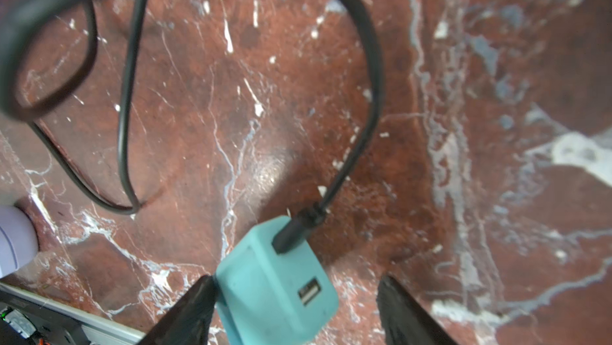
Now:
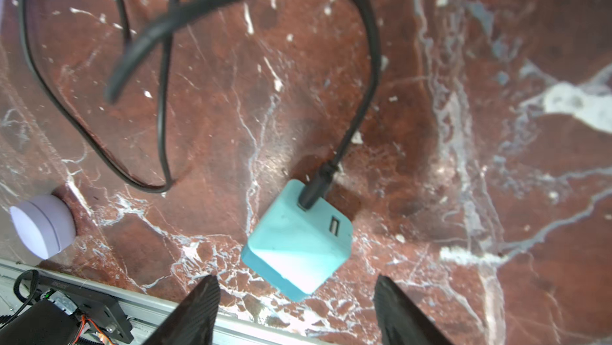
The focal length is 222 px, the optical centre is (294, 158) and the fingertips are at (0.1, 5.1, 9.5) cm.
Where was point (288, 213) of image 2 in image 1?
[260, 258]
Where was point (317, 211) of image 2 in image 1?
[293, 257]
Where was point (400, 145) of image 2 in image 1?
[390, 186]
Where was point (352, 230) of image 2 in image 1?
[335, 275]
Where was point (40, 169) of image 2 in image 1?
[2, 178]
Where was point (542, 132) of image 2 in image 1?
[550, 184]
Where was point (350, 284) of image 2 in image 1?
[332, 331]
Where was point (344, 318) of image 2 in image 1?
out of view
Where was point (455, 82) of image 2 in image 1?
[453, 122]
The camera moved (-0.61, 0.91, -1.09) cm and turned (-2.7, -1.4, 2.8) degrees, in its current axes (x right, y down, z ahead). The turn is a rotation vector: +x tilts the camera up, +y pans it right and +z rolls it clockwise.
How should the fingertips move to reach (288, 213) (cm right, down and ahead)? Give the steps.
Same point in image 1: (260, 258)
Lens distortion: small
With the camera's turn undone = (260, 258) rotated by (2.7, 1.4, -2.8) degrees = (271, 247)
Disparity in y = 247 - 213 = 34 px
Pixels from centre = 247 - 158 = 89 px
Depth = (focal length * move down - pixels from centre * move ahead) / disparity = (222 * 0.91 - 89 * (-1.09)) / 34 = (202.02 - (-97.01)) / 34 = 299.03 / 34 = 8.8 cm
Right of the camera: about -0.3 cm
Down from the camera: about 2.0 cm
From the fingertips = (right, down, depth) - fingertips = (-0.3, 2.0, 8.8) - (0.1, 5.1, 9.5) = (-0.4, -3.1, -0.7) cm
Between the fingers? no
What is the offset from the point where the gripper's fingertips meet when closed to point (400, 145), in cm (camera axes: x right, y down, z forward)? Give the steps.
Same point in image 1: (390, 186)
Lens distortion: small, but non-square pixels can throw off triangulation
Estimated depth: about 9.5 cm
Right of the camera = (x - centre x) * depth / focal length = (400 - 294) * 9.5 / 222 = 4.5 cm
Down from the camera = (y - centre y) * depth / focal length = (145 - 158) * 9.5 / 222 = -0.6 cm
From the fingertips = (right, down, depth) - fingertips = (4.5, -0.6, 9.5) - (0.1, 5.1, 9.5) = (4.4, -5.7, 0.0) cm
Between the fingers? no
